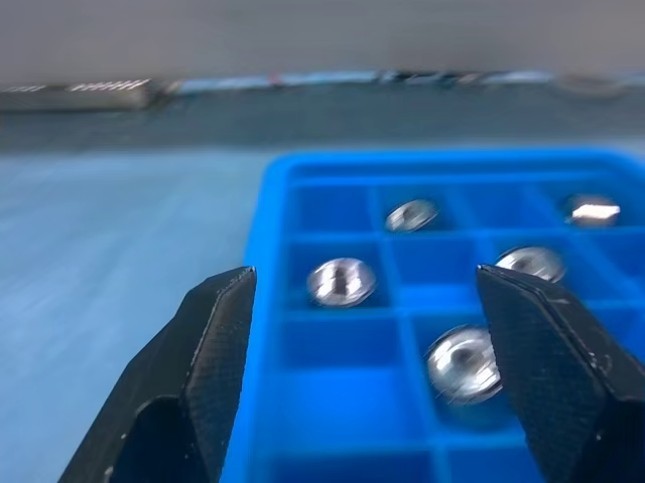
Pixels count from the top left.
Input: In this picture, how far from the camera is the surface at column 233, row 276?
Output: 90 millimetres
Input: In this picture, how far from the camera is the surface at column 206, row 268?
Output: 258 millimetres
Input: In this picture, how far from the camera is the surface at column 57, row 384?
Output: 187 millimetres
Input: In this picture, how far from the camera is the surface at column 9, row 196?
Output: 361 millimetres
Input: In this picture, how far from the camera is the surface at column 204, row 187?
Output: 355 millimetres
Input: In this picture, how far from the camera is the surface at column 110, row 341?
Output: 209 millimetres
